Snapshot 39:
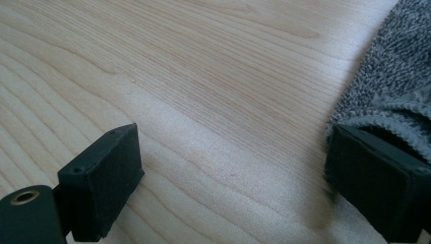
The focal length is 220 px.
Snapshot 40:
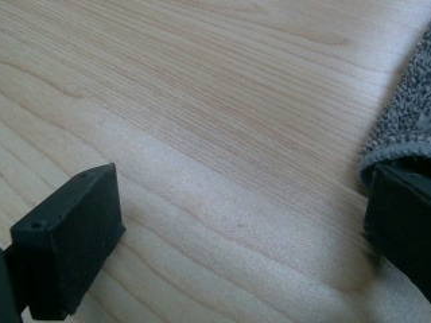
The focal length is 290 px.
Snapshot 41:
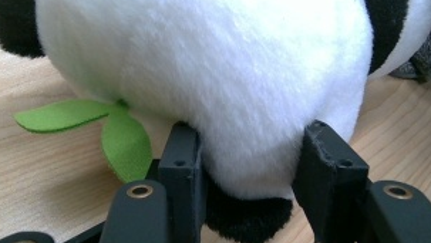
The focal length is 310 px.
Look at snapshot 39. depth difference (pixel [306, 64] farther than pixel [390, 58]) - 2 cm
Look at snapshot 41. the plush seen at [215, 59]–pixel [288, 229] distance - 11 cm
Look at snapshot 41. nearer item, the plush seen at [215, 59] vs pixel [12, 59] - The plush seen at [215, 59]
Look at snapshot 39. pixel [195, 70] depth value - 13 cm
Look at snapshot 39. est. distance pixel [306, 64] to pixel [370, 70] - 3 cm
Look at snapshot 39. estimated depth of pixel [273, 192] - 9 cm
